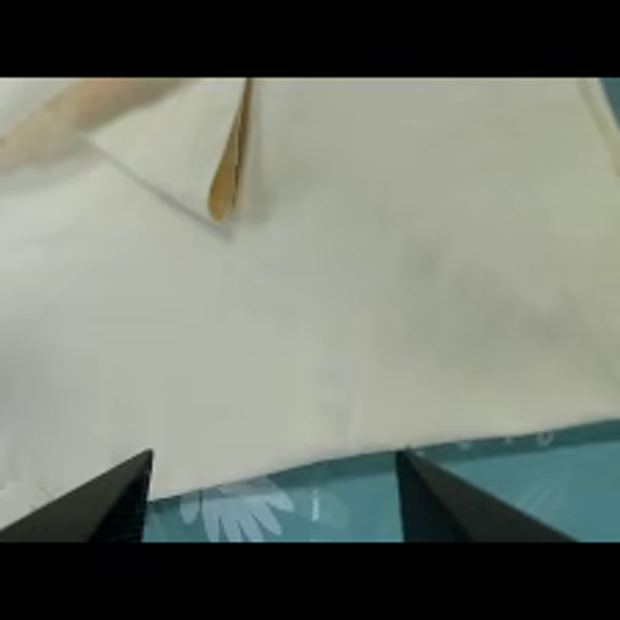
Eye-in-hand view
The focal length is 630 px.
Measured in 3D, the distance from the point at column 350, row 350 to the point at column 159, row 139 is 13.5cm.
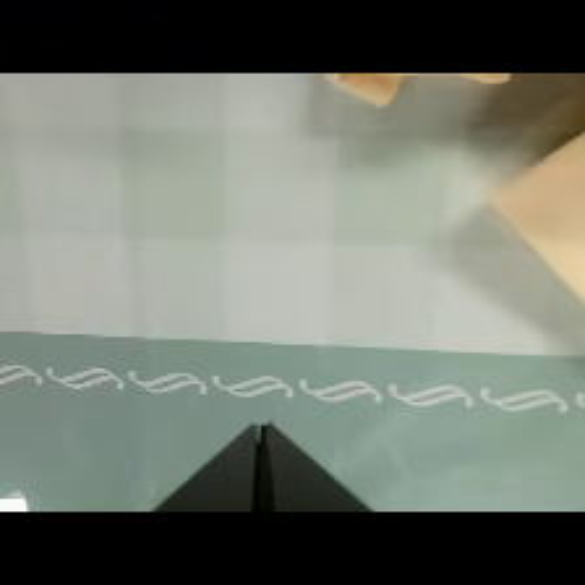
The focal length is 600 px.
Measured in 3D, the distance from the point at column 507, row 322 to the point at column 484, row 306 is 1.1cm.
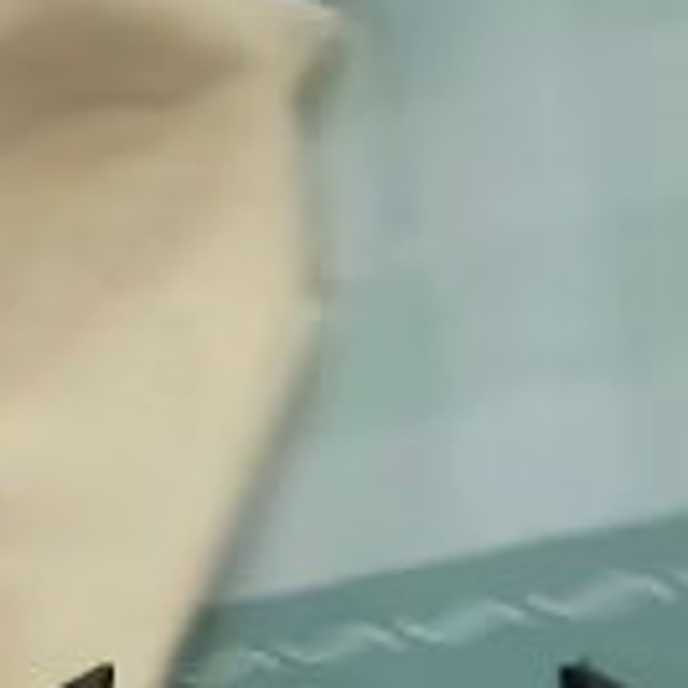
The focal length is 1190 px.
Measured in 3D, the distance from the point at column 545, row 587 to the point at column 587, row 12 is 14.3cm.
